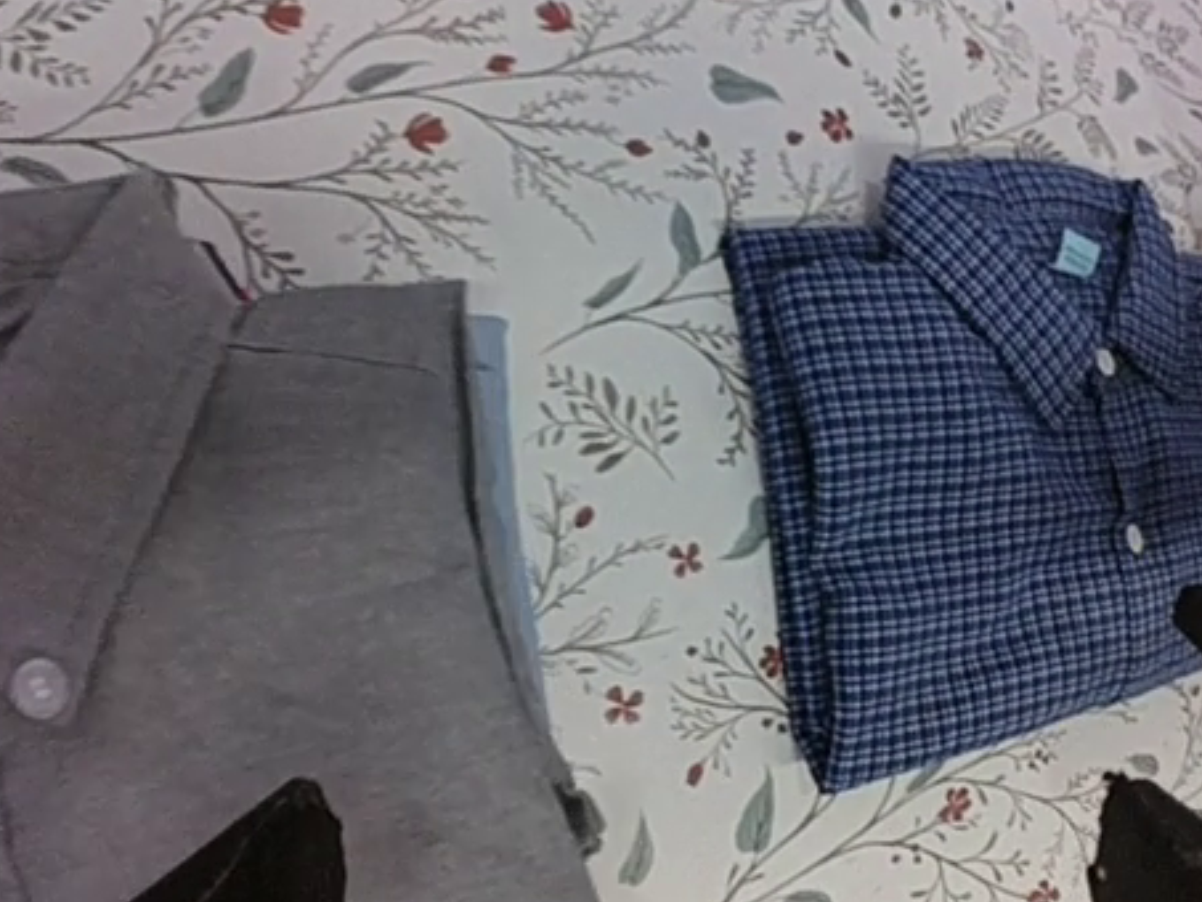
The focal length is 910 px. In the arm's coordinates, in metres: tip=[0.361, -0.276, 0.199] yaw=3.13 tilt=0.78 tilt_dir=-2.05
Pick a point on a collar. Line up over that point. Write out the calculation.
Collar: pixel (964, 221)
Going straight down, the gripper lands at: (520, 718)
Gap right in the image ≈ 0.178 m
Gap up in the image ≈ 0.172 m
Image right, in the arm's axes = (cos(yaw), sin(yaw)) = (cos(3.13), sin(3.13)) = (-1.000, 0.012)
Image up, in the arm's axes = (-sin(yaw), cos(yaw)) = (-0.012, -1.000)
Move = gap right · image right + gap up · image up = 0.178 · (-1.000, 0.012) + 0.172 · (-0.012, -1.000) = (-0.180, -0.170) m
New position = tip + move = (0.361, -0.276) + (-0.180, -0.170) = (0.181, -0.446) m
Distance to move = √((-0.180)² + (-0.170)²) = 0.248 m
Lined up to begin with (within 0.02 m)? 0.248 ≥ 0.02, so no
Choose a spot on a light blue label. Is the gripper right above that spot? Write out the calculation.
Light blue label: pixel (1081, 250)
Going straight down, the gripper lands at: (520, 718)
Gap right in the image ≈ 0.240 m
Gap up in the image ≈ 0.170 m
Image right, in the arm's axes = (cos(yaw), sin(yaw)) = (cos(3.13), sin(3.13)) = (-1.000, 0.012)
Image up, in the arm's axes = (-sin(yaw), cos(yaw)) = (-0.012, -1.000)
Move = gap right · image right + gap up · image up = 0.240 · (-1.000, 0.012) + 0.170 · (-0.012, -1.000) = (-0.242, -0.167) m
New position = tip + move = (0.361, -0.276) + (-0.242, -0.167) = (0.119, -0.443) m
Distance to move = √((-0.242)² + (-0.167)²) = 0.294 m
Lined up (within 0.02 m)? 0.294 ≥ 0.02, so no
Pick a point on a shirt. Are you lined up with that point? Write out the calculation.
Shirt: pixel (1009, 396)
Going straight down, the gripper lands at: (520, 718)
Gap right in the image ≈ 0.199 m
Gap up in the image ≈ 0.103 m
Image right, in the arm's axes = (cos(yaw), sin(yaw)) = (cos(3.13), sin(3.13)) = (-1.000, 0.012)
Image up, in the arm's axes = (-sin(yaw), cos(yaw)) = (-0.012, -1.000)
Move = gap right · image right + gap up · image up = 0.199 · (-1.000, 0.012) + 0.103 · (-0.012, -1.000) = (-0.200, -0.101) m
New position = tip + move = (0.361, -0.276) + (-0.200, -0.101) = (0.161, -0.377) m
Distance to move = √((-0.200)² + (-0.101)²) = 0.224 m
Lined up (within 0.02 m)? 0.224 ≥ 0.02, so no
